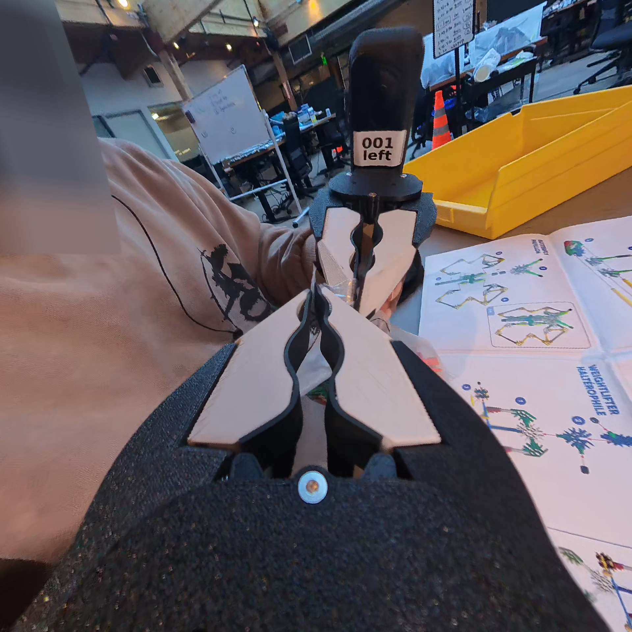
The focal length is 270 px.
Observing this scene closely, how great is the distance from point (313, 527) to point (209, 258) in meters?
0.343

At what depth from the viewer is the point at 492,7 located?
4.473 metres

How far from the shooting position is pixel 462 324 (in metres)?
0.290

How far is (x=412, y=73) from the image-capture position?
0.529 ft

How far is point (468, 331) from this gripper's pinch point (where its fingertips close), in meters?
0.208

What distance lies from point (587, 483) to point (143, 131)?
6.906 m

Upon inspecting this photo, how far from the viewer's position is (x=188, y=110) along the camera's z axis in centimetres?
282.1

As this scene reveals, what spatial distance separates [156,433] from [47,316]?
22.1 cm

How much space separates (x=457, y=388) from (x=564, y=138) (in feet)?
1.139

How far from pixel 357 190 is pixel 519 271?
23.4 centimetres

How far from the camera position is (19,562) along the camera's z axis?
161 mm

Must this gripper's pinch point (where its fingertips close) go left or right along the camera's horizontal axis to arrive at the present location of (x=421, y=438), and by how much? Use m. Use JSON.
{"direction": "right", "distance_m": 0.026}

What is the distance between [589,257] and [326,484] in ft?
1.218

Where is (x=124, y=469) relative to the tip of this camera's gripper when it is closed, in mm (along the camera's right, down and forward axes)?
(-42, 48, -95)

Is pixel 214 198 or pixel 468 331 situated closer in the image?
pixel 468 331

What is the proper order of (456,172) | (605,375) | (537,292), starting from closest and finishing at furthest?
1. (605,375)
2. (537,292)
3. (456,172)

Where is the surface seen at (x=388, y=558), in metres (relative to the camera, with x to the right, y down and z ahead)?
(0.012, 0.039, 0.043)

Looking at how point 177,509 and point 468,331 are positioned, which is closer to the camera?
point 177,509

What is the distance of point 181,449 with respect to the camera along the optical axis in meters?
0.062

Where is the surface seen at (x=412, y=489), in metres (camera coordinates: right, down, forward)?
(0.019, 0.034, 0.051)

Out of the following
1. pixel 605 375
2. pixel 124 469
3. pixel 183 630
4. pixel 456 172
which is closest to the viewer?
pixel 183 630

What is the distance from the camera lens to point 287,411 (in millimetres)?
71

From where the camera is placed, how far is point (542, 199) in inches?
14.86

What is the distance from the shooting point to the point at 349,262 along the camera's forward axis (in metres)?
0.155

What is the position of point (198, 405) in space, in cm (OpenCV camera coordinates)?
(-3.2, 2.4, 7.2)

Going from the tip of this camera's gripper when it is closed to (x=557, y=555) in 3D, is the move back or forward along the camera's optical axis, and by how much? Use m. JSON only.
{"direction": "back", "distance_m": 0.106}

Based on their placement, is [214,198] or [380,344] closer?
[380,344]
